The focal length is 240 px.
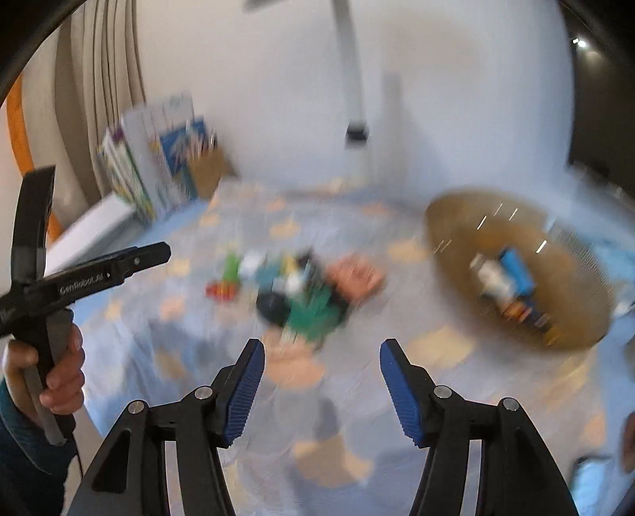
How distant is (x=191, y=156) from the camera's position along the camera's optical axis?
1.527 feet

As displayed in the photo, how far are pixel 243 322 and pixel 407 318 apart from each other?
17.6 cm

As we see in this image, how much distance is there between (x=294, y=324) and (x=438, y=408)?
0.17m

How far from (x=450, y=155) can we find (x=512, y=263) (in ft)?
0.74

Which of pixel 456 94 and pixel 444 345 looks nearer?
pixel 444 345

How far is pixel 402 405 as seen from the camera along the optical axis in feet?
0.26

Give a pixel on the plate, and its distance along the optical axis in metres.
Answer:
[457, 222], 0.289 metres

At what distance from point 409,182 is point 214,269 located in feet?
1.25

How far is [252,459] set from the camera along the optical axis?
15.4 cm

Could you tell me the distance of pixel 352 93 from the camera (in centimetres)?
28.7

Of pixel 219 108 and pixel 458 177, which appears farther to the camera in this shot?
pixel 219 108

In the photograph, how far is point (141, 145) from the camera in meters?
0.39

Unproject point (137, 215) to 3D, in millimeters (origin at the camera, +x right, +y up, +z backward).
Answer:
(-456, 162, -470)

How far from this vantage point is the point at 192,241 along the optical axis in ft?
1.33

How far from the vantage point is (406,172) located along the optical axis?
16.25 inches

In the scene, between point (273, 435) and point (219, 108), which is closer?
point (273, 435)

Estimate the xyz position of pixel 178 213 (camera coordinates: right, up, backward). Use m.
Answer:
(-0.356, 0.169, -0.526)

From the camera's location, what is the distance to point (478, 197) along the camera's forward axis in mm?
281
